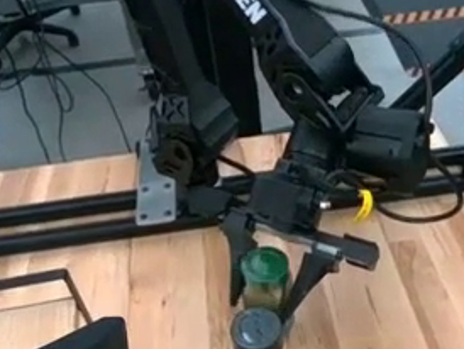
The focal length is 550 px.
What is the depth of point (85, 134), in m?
2.180
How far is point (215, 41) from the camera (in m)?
0.944
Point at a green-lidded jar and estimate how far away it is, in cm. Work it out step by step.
Location: (265, 265)
Edges: (244, 280), (288, 280)
Apparent size = 288 - 244 = 44 px
Real size ≈ 4.1 cm
Depth = focal length * real size / apparent size = 550 * 4.1 / 44 = 51.2 cm
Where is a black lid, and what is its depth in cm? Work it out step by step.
Location: (256, 331)
Edges: (232, 336), (281, 336)
Apparent size = 281 - 232 = 49 px
Real size ≈ 4.1 cm
Depth = focal length * real size / apparent size = 550 * 4.1 / 49 = 46.0 cm
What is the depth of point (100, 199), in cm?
74.6
